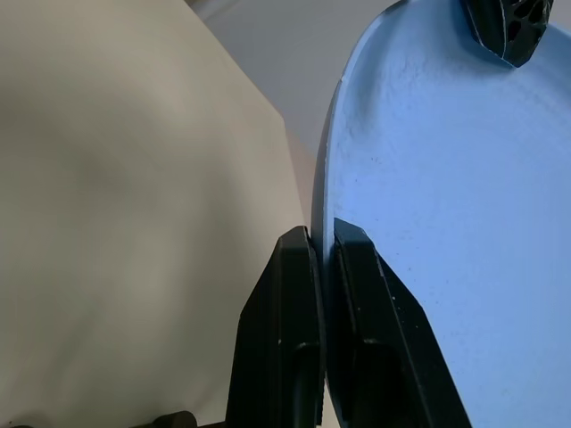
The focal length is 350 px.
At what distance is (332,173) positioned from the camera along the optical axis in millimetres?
83

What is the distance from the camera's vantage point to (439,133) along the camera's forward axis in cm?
13.3

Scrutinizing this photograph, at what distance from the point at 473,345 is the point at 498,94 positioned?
0.107 m

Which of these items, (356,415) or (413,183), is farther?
(413,183)

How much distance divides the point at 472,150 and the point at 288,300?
11.4 centimetres

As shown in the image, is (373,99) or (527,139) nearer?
(373,99)

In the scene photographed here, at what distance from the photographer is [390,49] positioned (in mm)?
120

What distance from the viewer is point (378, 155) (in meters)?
0.116

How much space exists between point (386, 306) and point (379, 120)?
7.3 centimetres

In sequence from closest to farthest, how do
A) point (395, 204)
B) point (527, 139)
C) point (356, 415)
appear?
point (356, 415) < point (395, 204) < point (527, 139)

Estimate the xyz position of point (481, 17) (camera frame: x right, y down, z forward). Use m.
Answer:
(0.080, -0.080, 0.140)

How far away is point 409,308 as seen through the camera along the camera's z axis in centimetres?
6.5

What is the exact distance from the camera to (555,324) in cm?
13.4

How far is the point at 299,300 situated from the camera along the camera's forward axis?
6.5 cm

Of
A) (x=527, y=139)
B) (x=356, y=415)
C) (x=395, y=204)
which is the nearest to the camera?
(x=356, y=415)

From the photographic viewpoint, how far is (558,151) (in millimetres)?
164

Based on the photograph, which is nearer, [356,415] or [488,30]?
[356,415]

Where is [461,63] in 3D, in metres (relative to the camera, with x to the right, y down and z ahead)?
(0.073, -0.062, 0.142)

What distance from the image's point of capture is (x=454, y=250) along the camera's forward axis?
124 millimetres

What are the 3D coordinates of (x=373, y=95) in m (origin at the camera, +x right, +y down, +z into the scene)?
(0.030, -0.039, 0.116)

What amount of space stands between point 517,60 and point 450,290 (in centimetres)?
11.0
